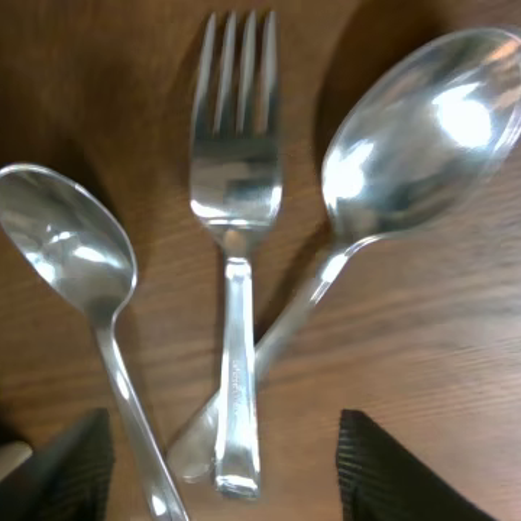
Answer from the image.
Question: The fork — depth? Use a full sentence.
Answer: From the lens, the fork is about 14 cm away.

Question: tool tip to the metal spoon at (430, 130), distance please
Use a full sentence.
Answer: The gap between the jaw tips and the metal spoon at (430, 130) is about 9 cm.

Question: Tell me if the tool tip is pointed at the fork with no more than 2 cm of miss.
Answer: no

